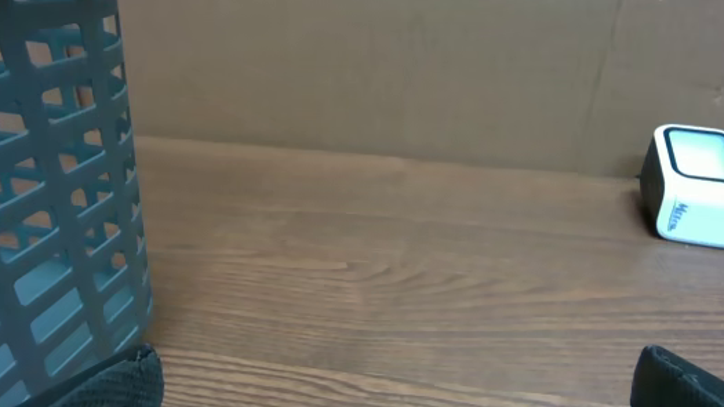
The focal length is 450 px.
Q1. Where along the depth axis is the scanner located at (704, 186), counting from the camera? Report lengths in cm.
A1. 41.8 centimetres.

Q2. Checking: how far is pixel (560, 20) from my camera right now? Report lengths in cm.
A2. 51.8 centimetres.

Q3. Which is closest to the camera between pixel (599, 31) and pixel (519, 251)?
A3. Pixel (519, 251).

Q4. Let me know the depth of pixel (362, 232). Report lengths in cm.
A4. 45.9 centimetres.

Q5. Distance of pixel (315, 11) from camera < 40 centimetres?
A5. No.

Q6. Give the depth of pixel (542, 278) relative to the camera. Report lengths in cm.
A6. 39.1 centimetres.

Q7. Camera-to-pixel (248, 79) range? Report lengths in cm.
A7. 63.0 centimetres.

